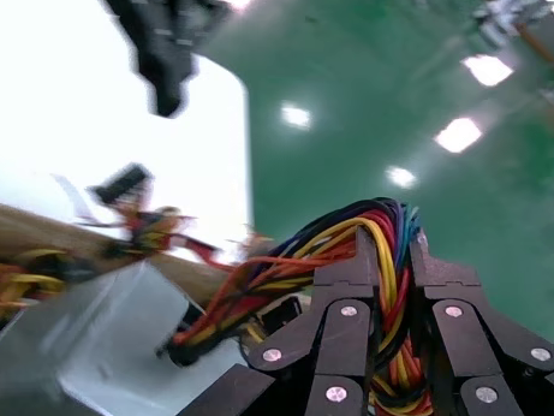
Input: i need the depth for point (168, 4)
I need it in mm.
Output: 365 millimeters
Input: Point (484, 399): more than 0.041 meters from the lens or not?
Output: yes
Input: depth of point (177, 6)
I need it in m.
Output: 0.365 meters
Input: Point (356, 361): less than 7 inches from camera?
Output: yes
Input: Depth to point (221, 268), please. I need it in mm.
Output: 516 millimeters
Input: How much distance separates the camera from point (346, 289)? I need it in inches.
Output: 4.9 inches
